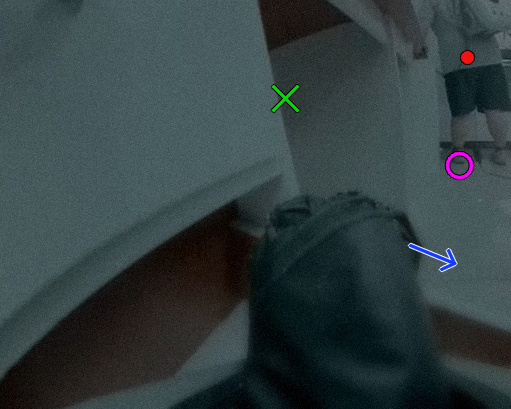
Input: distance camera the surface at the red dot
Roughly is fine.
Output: 1.18 meters
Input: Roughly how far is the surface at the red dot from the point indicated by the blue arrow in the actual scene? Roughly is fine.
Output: 1.75 meters
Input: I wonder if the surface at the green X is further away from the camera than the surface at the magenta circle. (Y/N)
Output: N
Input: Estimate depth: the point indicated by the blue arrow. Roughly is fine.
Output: 0.56 meters
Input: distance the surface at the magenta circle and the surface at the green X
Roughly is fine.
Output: 1.68 meters
